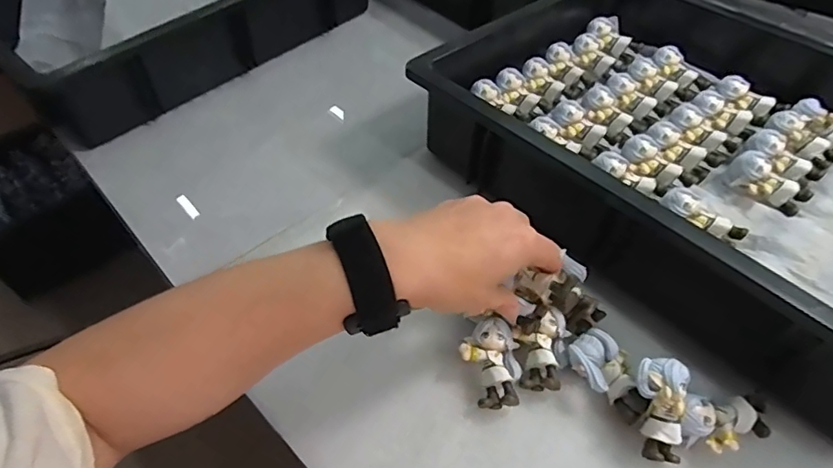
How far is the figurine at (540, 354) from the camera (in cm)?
35.9
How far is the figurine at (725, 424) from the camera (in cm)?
32.3
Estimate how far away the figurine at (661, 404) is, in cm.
30.9
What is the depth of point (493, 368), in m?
0.340
